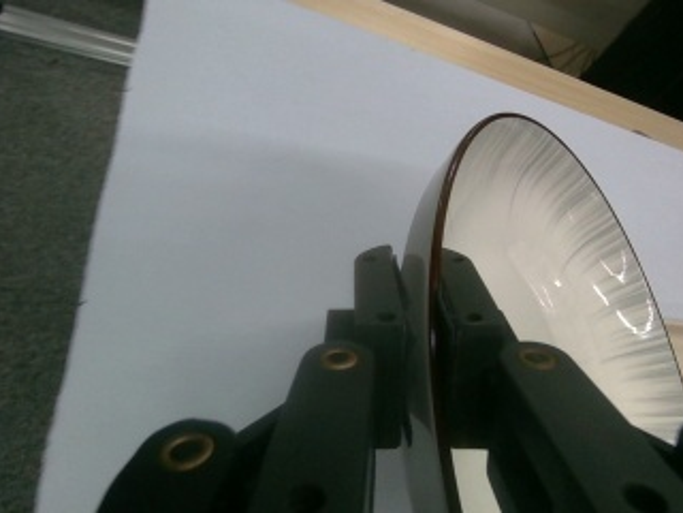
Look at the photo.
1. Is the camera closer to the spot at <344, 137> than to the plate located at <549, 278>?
nope
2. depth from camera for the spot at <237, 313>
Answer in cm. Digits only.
21.6
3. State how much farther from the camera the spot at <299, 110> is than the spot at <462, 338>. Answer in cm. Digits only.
22.4
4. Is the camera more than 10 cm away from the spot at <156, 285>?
yep
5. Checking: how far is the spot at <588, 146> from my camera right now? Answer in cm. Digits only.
43.2
